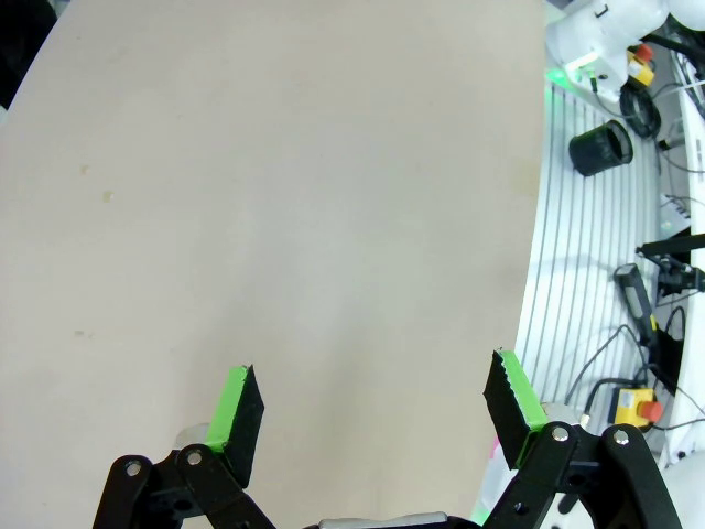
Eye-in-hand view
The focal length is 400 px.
The distance of the surface at column 108, row 161 from the surface at column 528, row 494 is about 39 cm.
Between the surface at column 403, row 484 and the surface at column 342, row 260, the distance is 23 cm.
Given the surface at column 532, row 107 and the surface at column 528, row 494, the farther one from the lens is the surface at column 532, row 107.
From the viewpoint of this photo, the surface at column 192, row 157 is 34 cm away.
